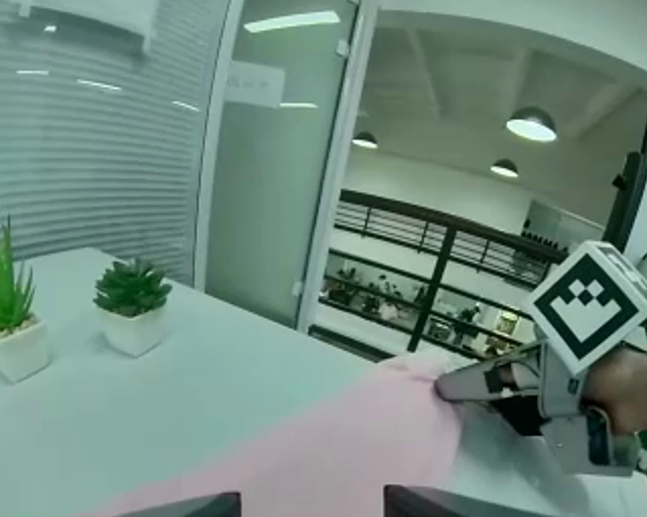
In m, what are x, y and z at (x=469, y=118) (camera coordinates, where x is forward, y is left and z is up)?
(4.406, -2.135, 2.158)

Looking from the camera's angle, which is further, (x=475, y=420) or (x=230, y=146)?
(x=230, y=146)

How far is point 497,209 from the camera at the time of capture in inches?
185.96

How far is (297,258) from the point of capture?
1.878m

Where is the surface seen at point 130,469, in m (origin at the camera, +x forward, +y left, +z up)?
(0.139, 0.123, -0.126)

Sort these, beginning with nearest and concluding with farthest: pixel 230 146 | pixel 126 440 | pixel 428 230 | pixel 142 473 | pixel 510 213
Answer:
pixel 142 473 < pixel 126 440 < pixel 230 146 < pixel 428 230 < pixel 510 213

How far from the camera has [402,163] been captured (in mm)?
5329

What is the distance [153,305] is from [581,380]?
353 mm

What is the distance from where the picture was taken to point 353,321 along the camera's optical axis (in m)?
2.250

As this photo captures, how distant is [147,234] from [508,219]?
518.4cm

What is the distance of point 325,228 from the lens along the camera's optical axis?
1.879m

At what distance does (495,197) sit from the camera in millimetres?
4752

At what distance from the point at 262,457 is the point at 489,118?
17.209 feet

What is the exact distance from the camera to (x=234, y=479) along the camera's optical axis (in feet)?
0.499

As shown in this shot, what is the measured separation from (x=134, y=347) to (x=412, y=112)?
5356 mm

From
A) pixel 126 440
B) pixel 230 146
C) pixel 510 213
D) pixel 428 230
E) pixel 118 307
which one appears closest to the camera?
pixel 126 440

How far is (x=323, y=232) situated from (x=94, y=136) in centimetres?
137.2

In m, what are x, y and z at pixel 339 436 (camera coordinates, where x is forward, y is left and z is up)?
(0.211, -0.014, -0.138)

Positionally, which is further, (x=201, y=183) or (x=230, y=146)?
(x=230, y=146)

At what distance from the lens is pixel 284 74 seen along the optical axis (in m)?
1.488

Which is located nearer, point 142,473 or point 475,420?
point 142,473

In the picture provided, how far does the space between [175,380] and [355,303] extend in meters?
2.218

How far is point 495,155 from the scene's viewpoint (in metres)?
4.459
